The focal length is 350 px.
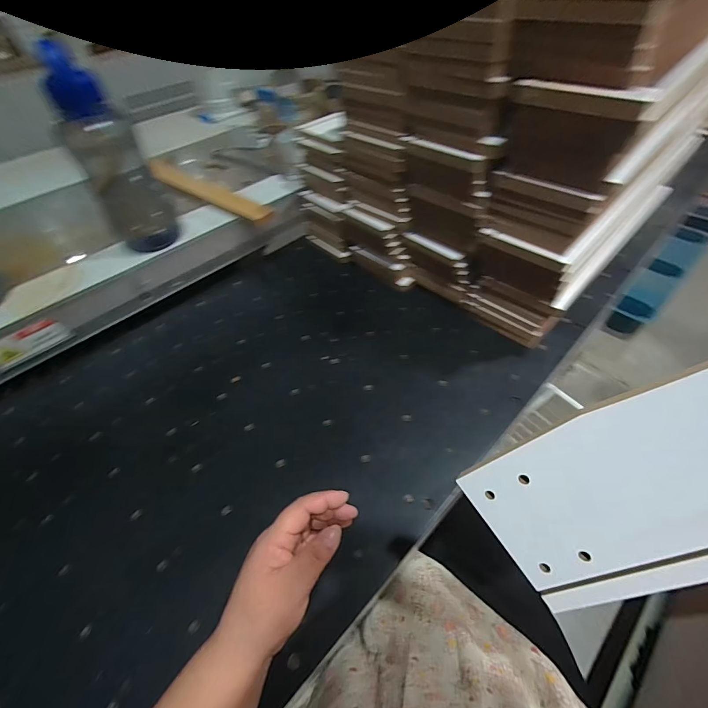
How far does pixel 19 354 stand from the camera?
0.54m

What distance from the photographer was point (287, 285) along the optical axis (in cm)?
70.3

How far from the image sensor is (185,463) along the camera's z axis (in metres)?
0.48

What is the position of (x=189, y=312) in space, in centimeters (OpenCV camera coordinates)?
(-31.5, -8.0, 66.8)

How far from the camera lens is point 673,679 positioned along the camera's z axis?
0.73 m

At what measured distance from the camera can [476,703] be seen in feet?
0.89

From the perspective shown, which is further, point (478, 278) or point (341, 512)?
point (478, 278)

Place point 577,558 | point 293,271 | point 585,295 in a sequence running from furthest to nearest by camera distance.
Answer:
point 293,271
point 585,295
point 577,558

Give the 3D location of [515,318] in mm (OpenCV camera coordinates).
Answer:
(252, -55, 544)

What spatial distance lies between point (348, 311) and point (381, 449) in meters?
0.27

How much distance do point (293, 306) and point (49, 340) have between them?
0.39 m

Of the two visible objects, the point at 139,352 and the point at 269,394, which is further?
the point at 139,352

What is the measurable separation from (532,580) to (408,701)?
139mm

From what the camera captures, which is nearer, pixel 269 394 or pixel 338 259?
pixel 269 394

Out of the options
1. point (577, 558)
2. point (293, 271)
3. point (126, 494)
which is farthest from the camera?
point (293, 271)

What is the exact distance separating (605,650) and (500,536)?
1051 millimetres

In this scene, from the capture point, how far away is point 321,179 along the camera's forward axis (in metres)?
0.68

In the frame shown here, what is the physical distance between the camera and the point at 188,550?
41.1 cm

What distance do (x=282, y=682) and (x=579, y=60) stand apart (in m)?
0.64

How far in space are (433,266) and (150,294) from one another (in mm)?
503

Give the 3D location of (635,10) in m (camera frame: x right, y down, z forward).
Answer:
(0.219, -0.268, 0.273)

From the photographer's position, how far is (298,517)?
29.0cm

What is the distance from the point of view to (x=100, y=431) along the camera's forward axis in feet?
1.72
